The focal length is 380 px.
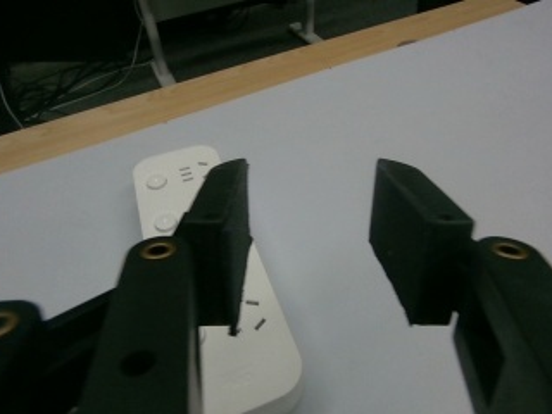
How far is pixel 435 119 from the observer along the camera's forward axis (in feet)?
1.235

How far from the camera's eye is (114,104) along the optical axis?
45.2 centimetres

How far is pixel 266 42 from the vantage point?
180.6 centimetres

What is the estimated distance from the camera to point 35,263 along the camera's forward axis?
0.281 meters

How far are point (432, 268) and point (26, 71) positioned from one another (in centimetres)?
211.6

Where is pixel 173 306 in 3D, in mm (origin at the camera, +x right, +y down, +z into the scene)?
(-17, 17, 63)

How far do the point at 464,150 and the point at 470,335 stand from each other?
1.022 feet

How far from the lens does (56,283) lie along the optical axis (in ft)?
0.881

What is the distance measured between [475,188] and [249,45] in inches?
66.27

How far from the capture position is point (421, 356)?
22.4 centimetres

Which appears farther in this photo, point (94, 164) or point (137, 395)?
point (94, 164)

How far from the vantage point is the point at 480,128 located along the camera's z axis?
365 mm

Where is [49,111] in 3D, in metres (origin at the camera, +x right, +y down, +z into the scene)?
(-0.919, -0.388, 1.530)

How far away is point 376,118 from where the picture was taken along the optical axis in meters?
0.384

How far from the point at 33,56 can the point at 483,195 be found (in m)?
1.846

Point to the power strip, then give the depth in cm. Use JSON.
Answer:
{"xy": [171, 199], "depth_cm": 27.4}

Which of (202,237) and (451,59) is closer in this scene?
(202,237)

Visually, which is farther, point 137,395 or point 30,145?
point 30,145
